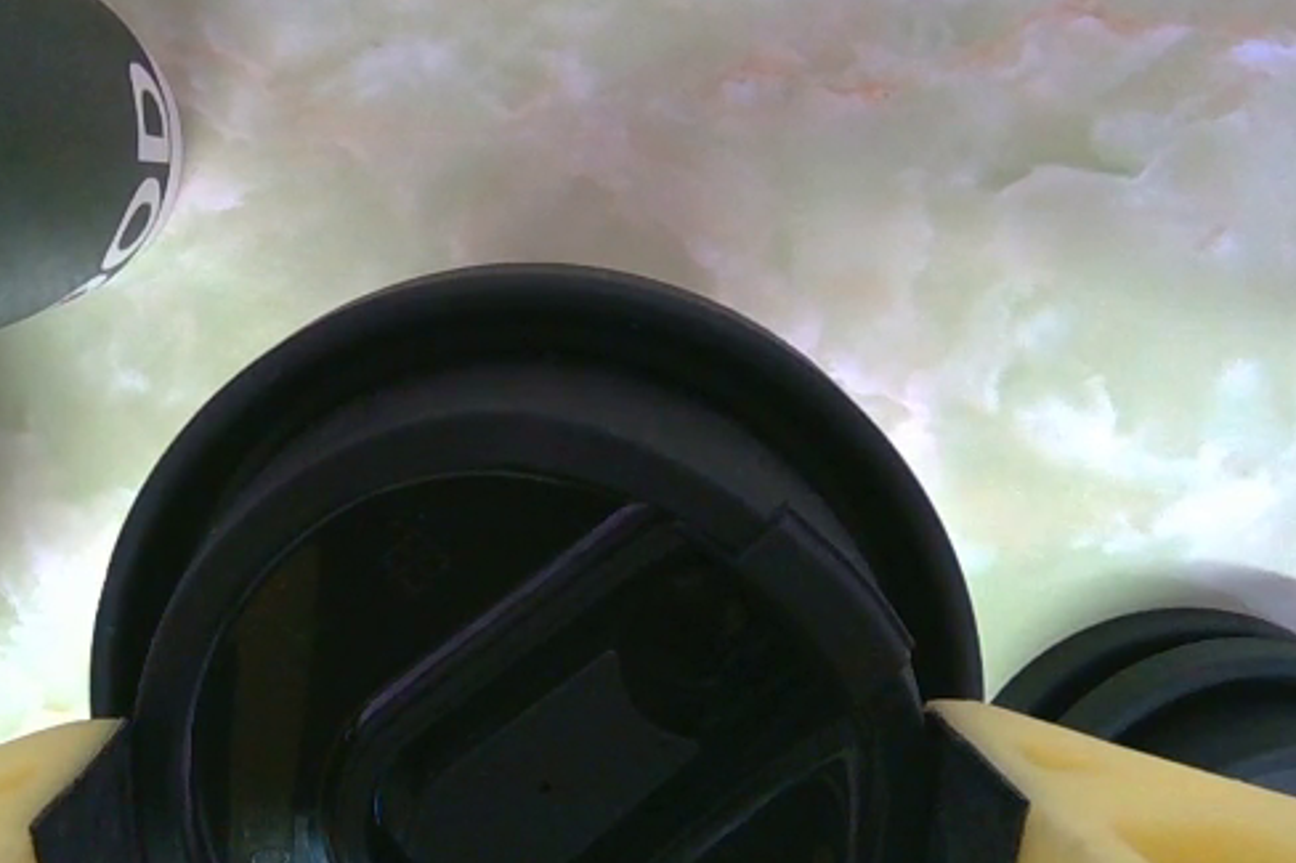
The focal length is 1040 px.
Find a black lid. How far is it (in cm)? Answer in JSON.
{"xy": [513, 612], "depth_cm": 9.1}
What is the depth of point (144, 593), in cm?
10.4
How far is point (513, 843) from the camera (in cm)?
9.5
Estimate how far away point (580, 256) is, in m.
0.211
